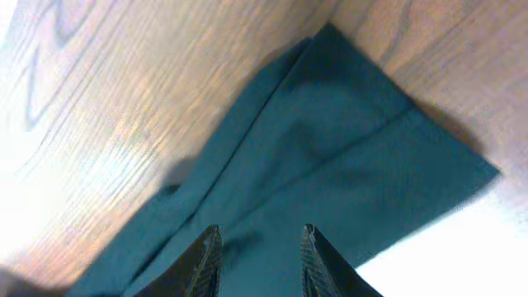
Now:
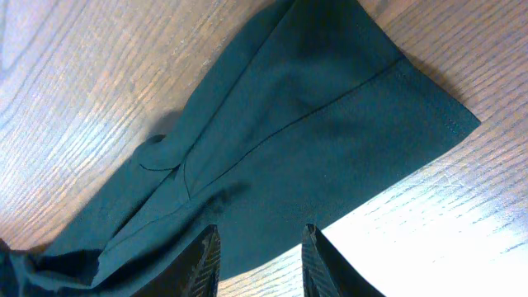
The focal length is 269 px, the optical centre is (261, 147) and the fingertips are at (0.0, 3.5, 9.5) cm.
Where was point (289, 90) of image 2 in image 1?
[300, 139]
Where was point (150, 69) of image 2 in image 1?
[164, 118]
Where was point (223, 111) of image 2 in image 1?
[234, 161]
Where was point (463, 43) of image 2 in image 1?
[476, 89]
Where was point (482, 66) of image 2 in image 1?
[499, 113]
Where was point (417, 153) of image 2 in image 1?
[434, 204]
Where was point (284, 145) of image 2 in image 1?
[298, 195]
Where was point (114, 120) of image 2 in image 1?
[130, 166]
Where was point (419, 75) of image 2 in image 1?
[430, 124]
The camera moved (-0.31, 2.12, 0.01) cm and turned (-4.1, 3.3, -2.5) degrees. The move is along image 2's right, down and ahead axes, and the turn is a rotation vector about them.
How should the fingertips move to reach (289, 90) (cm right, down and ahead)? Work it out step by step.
In image 1: (300, 139)
Lens distortion: small
With the camera's turn undone = (300, 139) rotated by (4.1, -3.3, 2.5) degrees = (285, 121)
Disparity in y = 121 - 90 = 31 px
Pixels from centre = 121 - 147 = -26 px
Depth = (focal length * move down - pixels from centre * move ahead) / disparity = (269 * 2.12 - (-26) * 0.01) / 31 = (570.28 - (-0.26)) / 31 = 570.54 / 31 = 18.4 cm
Right of the camera = (x - centre x) * depth / focal length = (289 - 261) * 18.4 / 269 = 1.9 cm
Down from the camera = (y - centre y) * depth / focal length = (90 - 147) * 18.4 / 269 = -3.9 cm
Offset = (right, down, depth) - fingertips = (1.9, -3.9, 18.4) - (0.0, 3.5, 9.5) = (1.9, -7.4, 8.9) cm
Is that point where the fingertips would close? no
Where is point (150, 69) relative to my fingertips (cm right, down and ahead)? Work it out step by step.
In image 1: (164, 118)
Lens distortion: small
With the camera's turn undone = (164, 118) rotated by (4.1, -3.3, 2.5) degrees = (147, 93)
Disparity in y = 93 - 69 = 24 px
Pixels from centre = 93 - 147 = -54 px
Depth = (focal length * move down - pixels from centre * move ahead) / disparity = (269 * 2.12 - (-54) * 0.01) / 24 = (570.28 - (-0.54)) / 24 = 570.82 / 24 = 23.8 cm
Right of the camera = (x - centre x) * depth / focal length = (150 - 261) * 23.8 / 269 = -9.8 cm
Down from the camera = (y - centre y) * depth / focal length = (69 - 147) * 23.8 / 269 = -6.9 cm
Offset = (right, down, depth) - fingertips = (-9.8, -6.9, 23.8) - (0.0, 3.5, 9.5) = (-9.8, -10.4, 14.3) cm
Is that point where the fingertips would close? no
